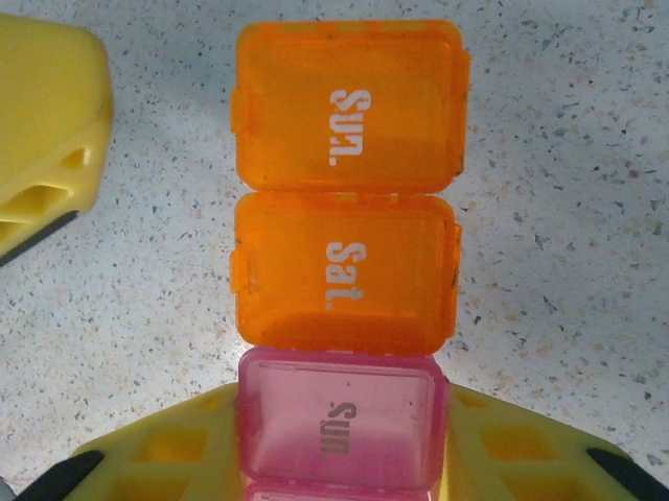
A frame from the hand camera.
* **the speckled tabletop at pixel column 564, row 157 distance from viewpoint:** 15.2 cm
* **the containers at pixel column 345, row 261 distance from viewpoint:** 7.1 cm
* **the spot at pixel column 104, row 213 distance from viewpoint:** 23.1 cm
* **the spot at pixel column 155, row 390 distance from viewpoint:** 21.0 cm
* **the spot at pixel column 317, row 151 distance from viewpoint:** 7.0 cm
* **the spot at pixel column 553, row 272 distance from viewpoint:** 15.1 cm
